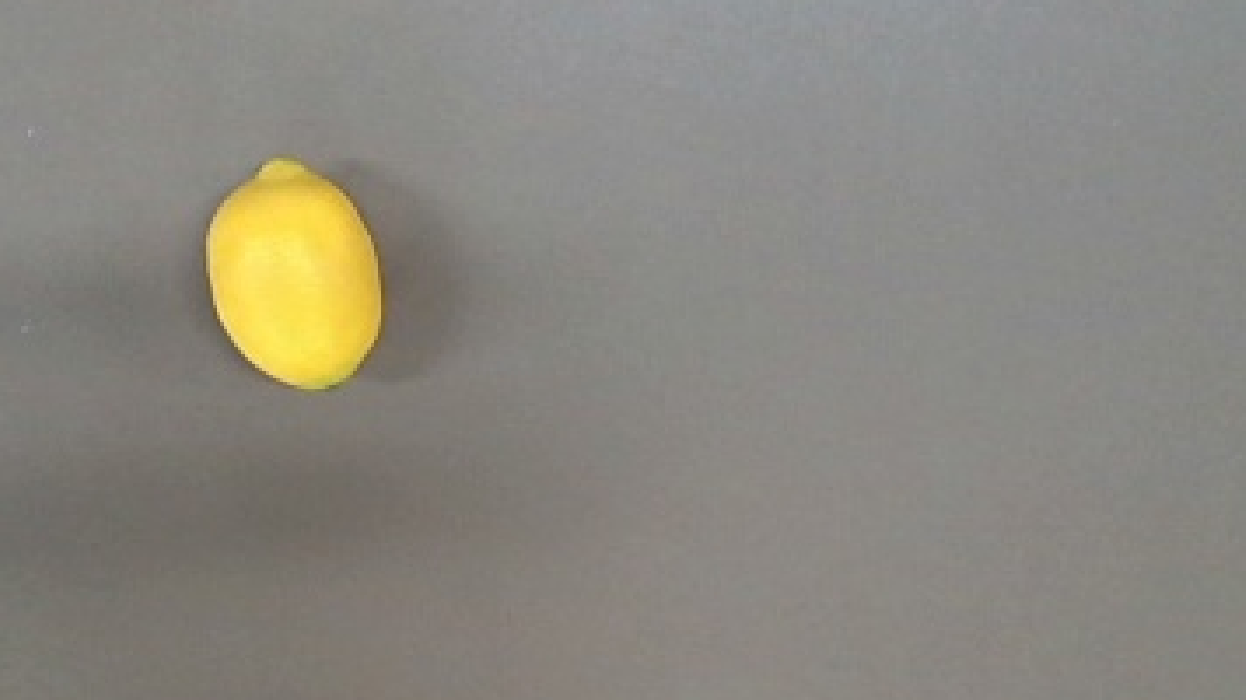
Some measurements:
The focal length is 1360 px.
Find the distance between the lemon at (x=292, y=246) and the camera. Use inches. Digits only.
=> 20.3
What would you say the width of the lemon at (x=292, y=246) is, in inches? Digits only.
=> 2.6
